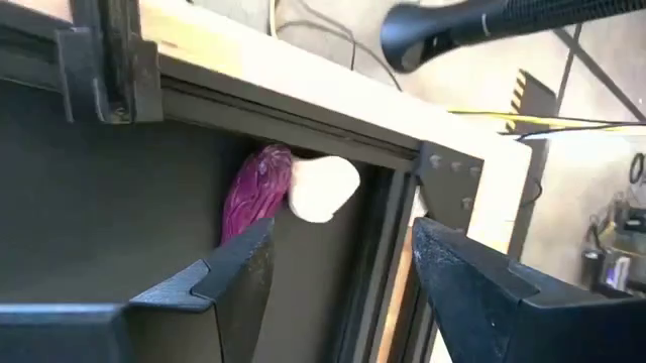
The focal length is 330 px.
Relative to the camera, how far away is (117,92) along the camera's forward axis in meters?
0.106

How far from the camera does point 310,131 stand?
0.157 metres

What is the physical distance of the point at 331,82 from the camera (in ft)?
0.543

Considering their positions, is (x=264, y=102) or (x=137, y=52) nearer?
(x=137, y=52)

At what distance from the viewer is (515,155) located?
0.304 m

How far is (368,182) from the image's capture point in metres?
0.196

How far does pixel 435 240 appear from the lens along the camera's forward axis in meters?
0.089

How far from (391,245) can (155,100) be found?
0.149 meters

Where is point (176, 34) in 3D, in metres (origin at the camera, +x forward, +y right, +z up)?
(0.125, -0.056, 0.057)

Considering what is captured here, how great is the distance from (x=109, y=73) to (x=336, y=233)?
0.132m

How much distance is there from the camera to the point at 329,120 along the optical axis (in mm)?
160

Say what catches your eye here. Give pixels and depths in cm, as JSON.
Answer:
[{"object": "white garlic bulb", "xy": [323, 187], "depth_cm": 15.9}, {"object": "purple eggplant", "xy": [252, 192], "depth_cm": 15.2}]

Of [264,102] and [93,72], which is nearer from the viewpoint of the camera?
[93,72]

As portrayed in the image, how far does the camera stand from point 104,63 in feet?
0.334

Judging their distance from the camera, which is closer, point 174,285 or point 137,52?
point 174,285

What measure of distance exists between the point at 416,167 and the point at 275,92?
0.101 m

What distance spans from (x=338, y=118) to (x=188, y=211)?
84 millimetres

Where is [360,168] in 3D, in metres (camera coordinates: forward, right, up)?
(0.192, 0.023, 0.008)
